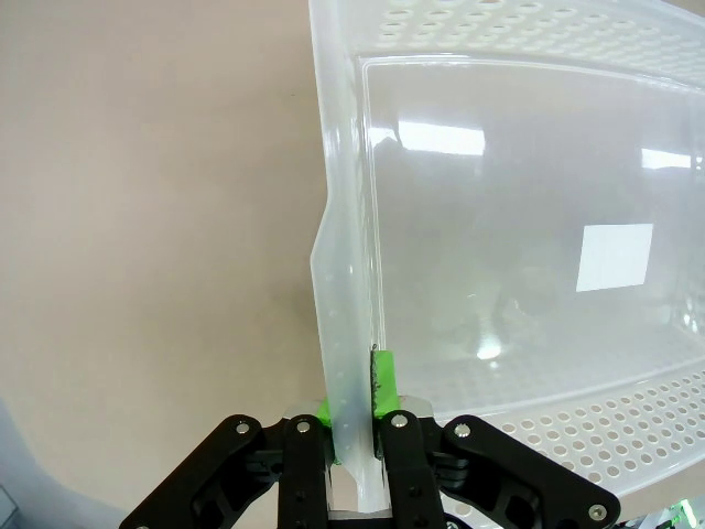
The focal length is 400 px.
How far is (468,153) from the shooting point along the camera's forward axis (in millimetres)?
188

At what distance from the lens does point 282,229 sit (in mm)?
206

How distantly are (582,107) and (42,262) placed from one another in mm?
365

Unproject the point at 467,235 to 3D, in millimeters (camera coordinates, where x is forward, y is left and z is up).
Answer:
(202, -60, 18)

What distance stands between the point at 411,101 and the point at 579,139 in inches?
3.73

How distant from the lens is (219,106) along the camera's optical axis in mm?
187

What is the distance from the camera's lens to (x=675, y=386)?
20.8 cm

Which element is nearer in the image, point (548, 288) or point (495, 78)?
point (495, 78)

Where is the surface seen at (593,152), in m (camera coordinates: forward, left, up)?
(0.185, -0.132, 0.064)

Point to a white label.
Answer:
(616, 257)

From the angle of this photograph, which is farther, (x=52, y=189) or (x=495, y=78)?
(x=52, y=189)

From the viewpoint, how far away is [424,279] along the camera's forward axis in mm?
212

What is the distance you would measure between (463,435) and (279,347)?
153 millimetres

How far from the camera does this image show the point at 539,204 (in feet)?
0.640

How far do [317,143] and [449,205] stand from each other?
0.073 m

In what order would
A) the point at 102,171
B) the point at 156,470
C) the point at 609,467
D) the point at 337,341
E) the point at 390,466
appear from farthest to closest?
the point at 156,470, the point at 102,171, the point at 609,467, the point at 337,341, the point at 390,466

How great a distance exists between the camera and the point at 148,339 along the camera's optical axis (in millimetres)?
241

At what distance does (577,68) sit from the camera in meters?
0.168
